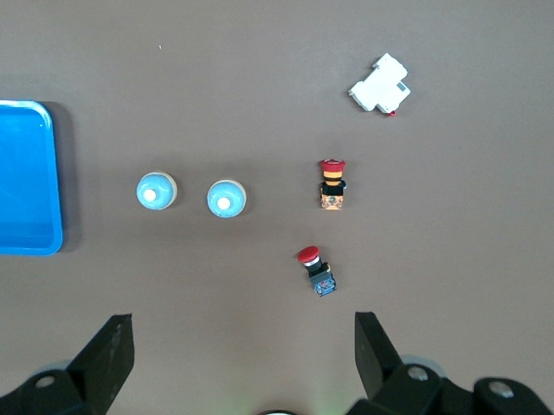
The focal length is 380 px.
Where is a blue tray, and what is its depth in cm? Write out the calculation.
Pixel: (7, 203)
Opposite edges: (8, 101), (8, 253)
Size in the image = 253 − 101 = 152 px
Real size ≈ 26.1 cm
Distance from the camera = focal length × real size / size in the image = 380 × 26.1 / 152 = 65.2 cm
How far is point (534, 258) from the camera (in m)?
0.620
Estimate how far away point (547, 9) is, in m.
0.548
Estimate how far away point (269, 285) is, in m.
0.663
